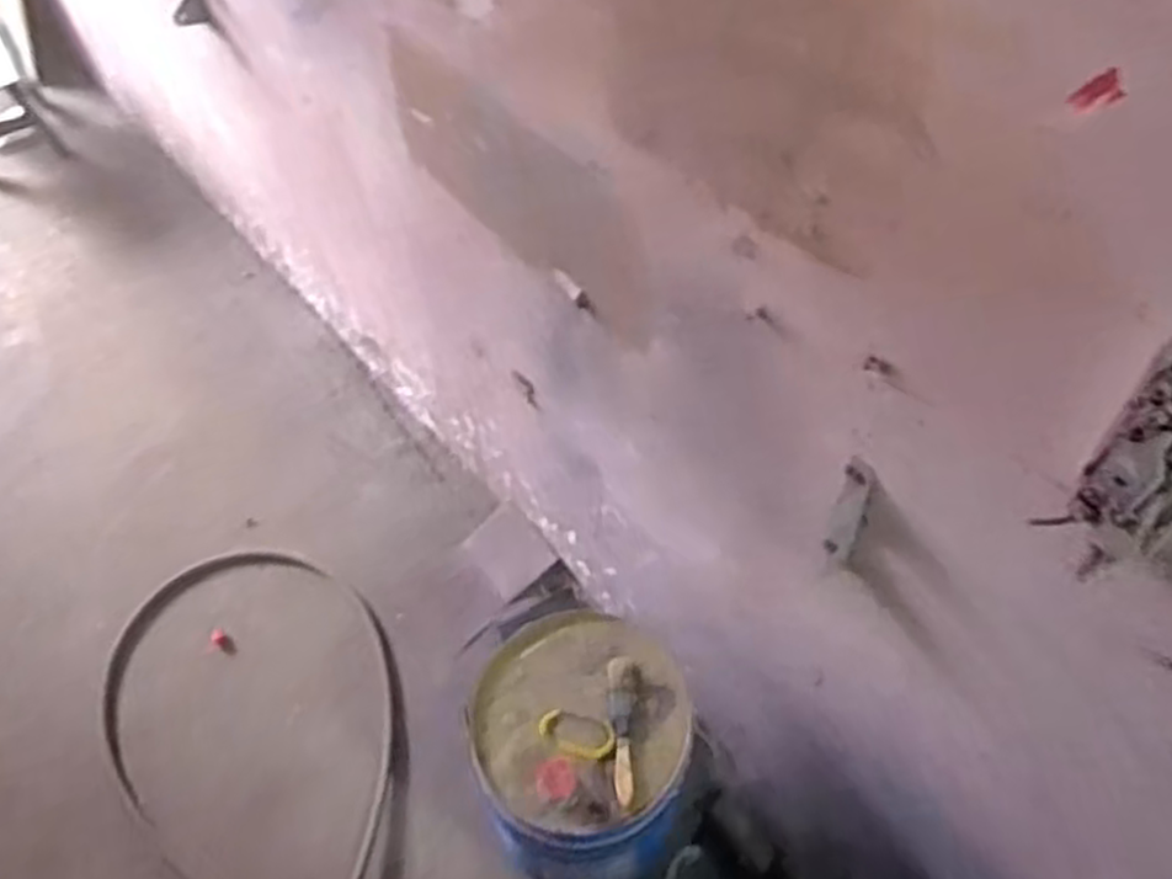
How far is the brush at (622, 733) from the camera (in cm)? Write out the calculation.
Opposite edges: (622, 656), (622, 810)
True span across the view: about 18.4 cm
Span in pixels = 810 - 656 = 154 px
Focal length: about 960 px
Distance = focal length * true span / span in pixels = 960 * 18.4 / 154 = 114.7 cm
